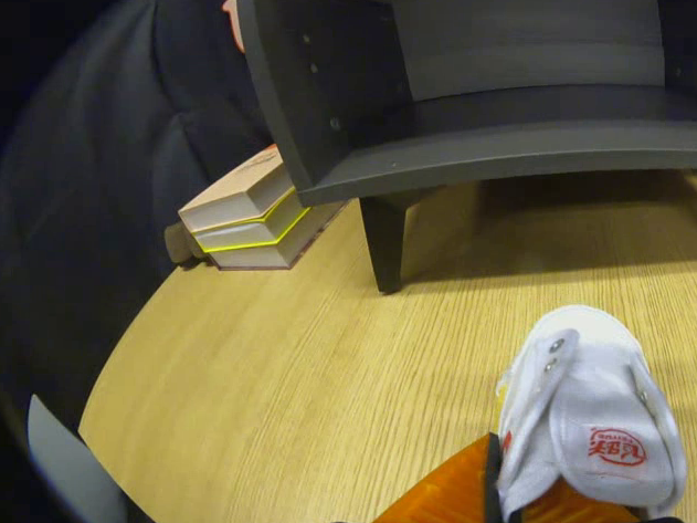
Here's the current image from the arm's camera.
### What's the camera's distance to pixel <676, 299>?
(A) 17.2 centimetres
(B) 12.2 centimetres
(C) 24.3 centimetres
A

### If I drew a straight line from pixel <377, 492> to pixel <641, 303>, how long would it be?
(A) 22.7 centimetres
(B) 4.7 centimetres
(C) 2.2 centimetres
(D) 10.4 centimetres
A

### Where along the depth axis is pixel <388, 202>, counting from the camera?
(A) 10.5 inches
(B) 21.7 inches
A

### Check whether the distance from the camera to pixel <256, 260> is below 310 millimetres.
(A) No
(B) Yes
A

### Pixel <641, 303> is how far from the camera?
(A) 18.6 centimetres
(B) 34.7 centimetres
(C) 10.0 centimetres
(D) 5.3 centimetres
A

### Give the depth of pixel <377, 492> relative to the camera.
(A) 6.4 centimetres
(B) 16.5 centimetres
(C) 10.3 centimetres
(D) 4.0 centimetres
B

